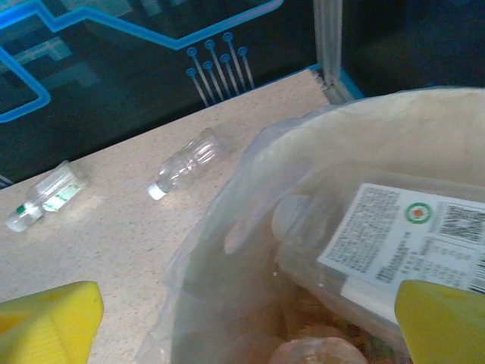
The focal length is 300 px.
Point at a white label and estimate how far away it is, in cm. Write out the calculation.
Pixel: (66, 193)
Endpoints: (45, 210), (79, 186)
Span in the image = √((79 - 45)² + (210 - 186)²) = 42 px
Real span ≈ 7.9 cm
Depth = focal length × real span / span in the image = 300 × 7.9 / 42 = 56.4 cm
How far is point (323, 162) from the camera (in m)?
0.21
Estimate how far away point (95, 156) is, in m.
0.67
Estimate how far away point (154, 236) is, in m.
0.52
